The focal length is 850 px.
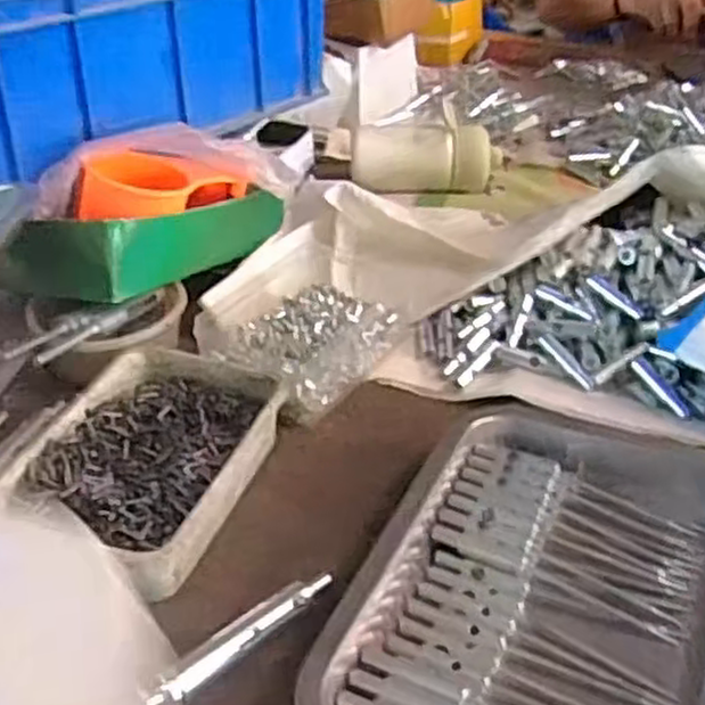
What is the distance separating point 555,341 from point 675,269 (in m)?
0.11

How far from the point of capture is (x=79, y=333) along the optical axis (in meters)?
0.59

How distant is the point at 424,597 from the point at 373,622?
1.22 inches

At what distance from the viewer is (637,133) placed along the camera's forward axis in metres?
0.94

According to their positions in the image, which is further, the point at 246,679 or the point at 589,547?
the point at 589,547

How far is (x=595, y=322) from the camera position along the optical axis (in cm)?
62.4

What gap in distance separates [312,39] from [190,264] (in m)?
0.26

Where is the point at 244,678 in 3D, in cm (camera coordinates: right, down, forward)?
(-5.3, 16.1, 42.1)

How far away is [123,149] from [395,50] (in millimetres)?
558

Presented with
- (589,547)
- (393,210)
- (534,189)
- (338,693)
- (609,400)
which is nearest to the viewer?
(338,693)

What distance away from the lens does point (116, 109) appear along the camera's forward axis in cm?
64.8

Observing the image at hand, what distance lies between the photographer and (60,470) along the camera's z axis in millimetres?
499

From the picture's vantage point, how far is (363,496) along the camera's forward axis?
0.53 m

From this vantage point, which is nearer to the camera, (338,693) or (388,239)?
(338,693)

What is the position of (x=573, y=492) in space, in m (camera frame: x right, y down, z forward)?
(0.131, 0.083, 0.506)

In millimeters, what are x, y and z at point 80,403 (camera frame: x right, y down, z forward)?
(-177, 33, 549)

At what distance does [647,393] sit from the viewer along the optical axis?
1.925 feet

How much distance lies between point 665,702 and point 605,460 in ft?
0.54

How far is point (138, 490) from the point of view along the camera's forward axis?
0.48 meters

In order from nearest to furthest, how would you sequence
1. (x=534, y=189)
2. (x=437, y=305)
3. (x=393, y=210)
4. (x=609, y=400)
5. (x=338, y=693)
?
1. (x=338, y=693)
2. (x=609, y=400)
3. (x=437, y=305)
4. (x=393, y=210)
5. (x=534, y=189)

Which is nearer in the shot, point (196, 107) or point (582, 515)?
point (582, 515)

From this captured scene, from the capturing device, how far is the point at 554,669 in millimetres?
416

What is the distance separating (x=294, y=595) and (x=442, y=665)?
0.278ft
